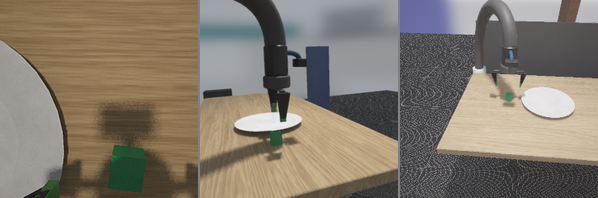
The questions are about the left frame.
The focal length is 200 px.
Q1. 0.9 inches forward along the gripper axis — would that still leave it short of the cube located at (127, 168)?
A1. Yes

